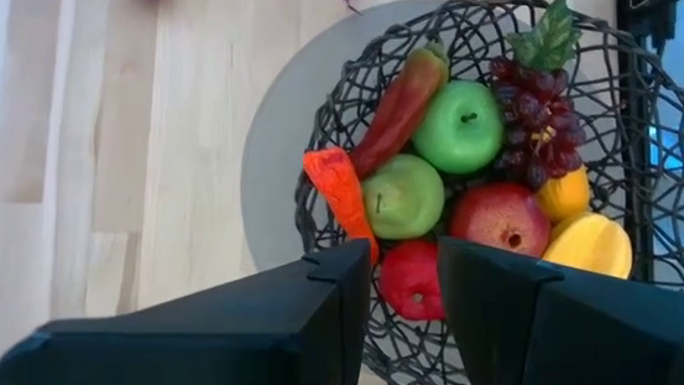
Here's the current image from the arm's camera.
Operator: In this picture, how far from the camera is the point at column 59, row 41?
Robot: 396 millimeters
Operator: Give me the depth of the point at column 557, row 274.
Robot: 64 millimeters
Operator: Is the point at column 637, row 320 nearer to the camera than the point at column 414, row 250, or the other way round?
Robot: The point at column 637, row 320
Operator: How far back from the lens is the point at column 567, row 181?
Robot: 307 millimeters
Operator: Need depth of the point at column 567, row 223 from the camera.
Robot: 305 millimeters
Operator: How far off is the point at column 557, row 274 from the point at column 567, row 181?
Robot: 284 millimeters
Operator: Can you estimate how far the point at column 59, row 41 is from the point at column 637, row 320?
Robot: 492 millimeters
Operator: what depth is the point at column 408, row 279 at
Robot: 309 millimeters
